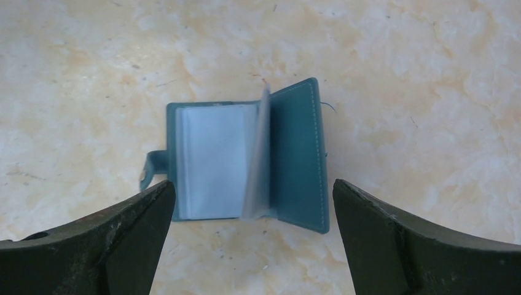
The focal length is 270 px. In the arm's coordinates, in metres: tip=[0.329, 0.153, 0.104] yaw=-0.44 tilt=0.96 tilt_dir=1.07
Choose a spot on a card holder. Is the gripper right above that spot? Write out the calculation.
Card holder: pixel (241, 161)
Where the gripper would land: (247, 181)
Error right in the picture ≈ -0.005 m
Error up in the picture ≈ 0.018 m
Picture right, in the arm's axes = (cos(yaw), sin(yaw)) = (cos(-0.44), sin(-0.44)) = (0.905, -0.426)
Picture up, in the arm's axes = (-sin(yaw), cos(yaw)) = (0.426, 0.905)
Move = error right * picture right + error up * picture up = -0.005 * (0.905, -0.426) + 0.018 * (0.426, 0.905) = (0.003, 0.018) m
Goal = tip + move = (0.329, 0.153) + (0.003, 0.018) = (0.332, 0.171) m
Length of the move = sqrt(0.003^2 + 0.018^2) = 0.018 m
Lined up (within 0.02 m)? 0.018 < 0.02, so yes
